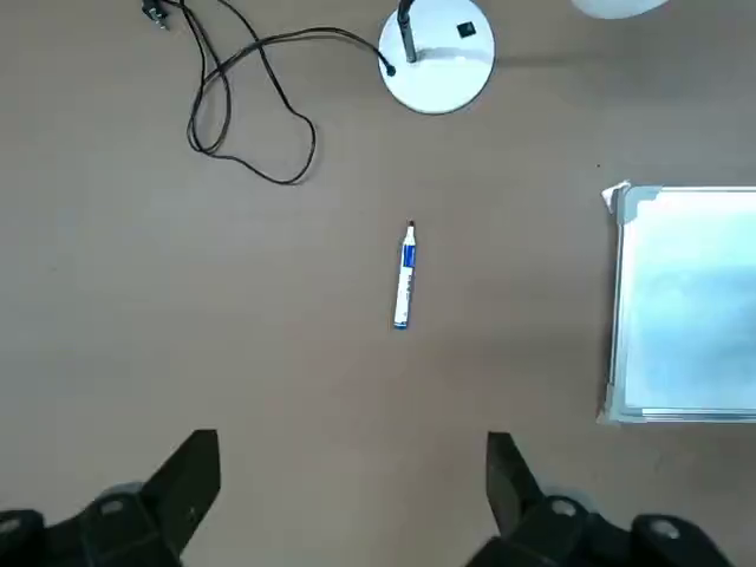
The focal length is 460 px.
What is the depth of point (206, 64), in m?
0.576
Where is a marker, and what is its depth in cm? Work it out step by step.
Position in the image: (408, 247)
Edge pixels: (400, 329), (412, 221)
Size in pixels = sqrt((412 - 400)^2 + (329 - 221)^2) = 109 px
Actual size: about 13.8 cm
Distance from the camera = focal length * actual size / size in pixels = 460 * 13.8 / 109 = 58.2 cm
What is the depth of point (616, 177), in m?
0.564
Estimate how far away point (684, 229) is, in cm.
55.9
